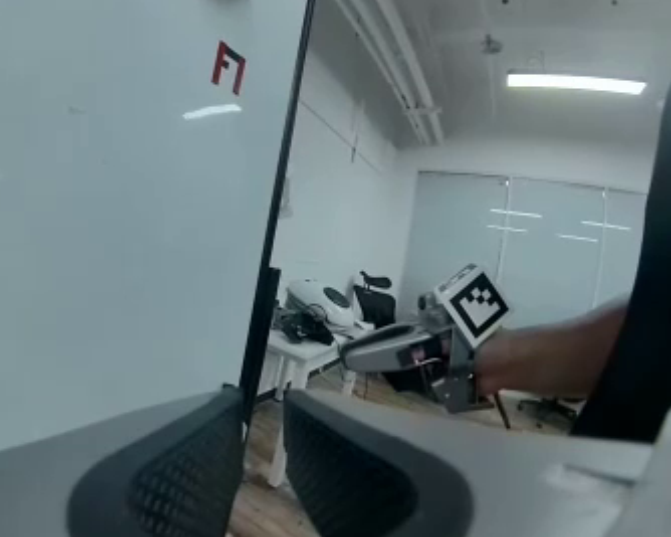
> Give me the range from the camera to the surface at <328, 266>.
2.681 meters, roughly.
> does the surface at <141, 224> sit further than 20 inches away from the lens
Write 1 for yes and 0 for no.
0
